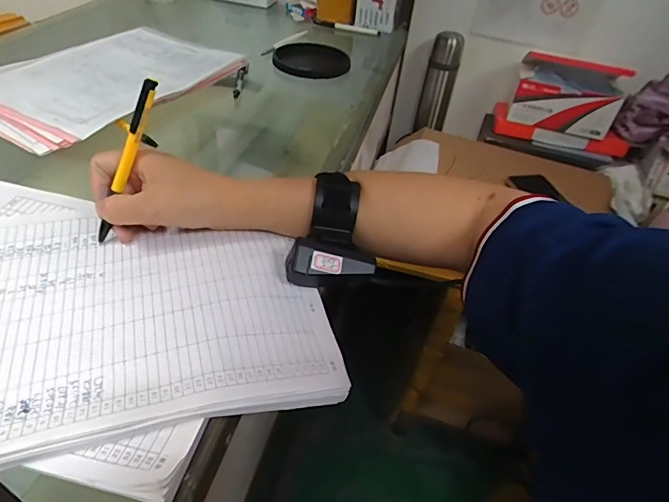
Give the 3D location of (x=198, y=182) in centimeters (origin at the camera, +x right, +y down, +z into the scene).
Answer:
(-10.6, -5.4, 34.7)

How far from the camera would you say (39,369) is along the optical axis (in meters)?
0.28

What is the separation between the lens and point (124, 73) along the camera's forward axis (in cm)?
60.1

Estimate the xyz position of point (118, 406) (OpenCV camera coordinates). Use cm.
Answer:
(-12.6, 9.1, 26.0)

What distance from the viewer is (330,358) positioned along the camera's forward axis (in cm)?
32.4

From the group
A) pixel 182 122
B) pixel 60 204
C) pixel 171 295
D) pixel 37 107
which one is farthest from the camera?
pixel 182 122

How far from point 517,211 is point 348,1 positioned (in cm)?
69.6

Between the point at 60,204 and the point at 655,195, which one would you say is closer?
the point at 60,204

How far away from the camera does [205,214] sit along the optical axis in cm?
35.8

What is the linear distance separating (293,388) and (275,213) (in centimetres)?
14.0

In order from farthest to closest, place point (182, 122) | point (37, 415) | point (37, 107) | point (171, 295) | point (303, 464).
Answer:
point (182, 122), point (303, 464), point (37, 107), point (171, 295), point (37, 415)

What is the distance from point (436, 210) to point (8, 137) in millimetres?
465

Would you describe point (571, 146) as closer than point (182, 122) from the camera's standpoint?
Yes

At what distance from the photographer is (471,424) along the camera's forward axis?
101.9 centimetres

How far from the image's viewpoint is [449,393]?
96.8 centimetres

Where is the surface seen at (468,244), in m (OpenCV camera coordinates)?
(0.105, -0.005, 0.351)

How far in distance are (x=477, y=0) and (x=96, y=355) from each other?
2.922ft

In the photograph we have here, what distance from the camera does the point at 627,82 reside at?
34.44 inches

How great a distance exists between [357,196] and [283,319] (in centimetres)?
11.3

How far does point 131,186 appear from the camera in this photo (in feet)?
1.19

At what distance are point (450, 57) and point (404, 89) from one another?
116 millimetres

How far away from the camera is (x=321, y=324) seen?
344 millimetres

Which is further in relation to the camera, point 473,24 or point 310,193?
point 473,24
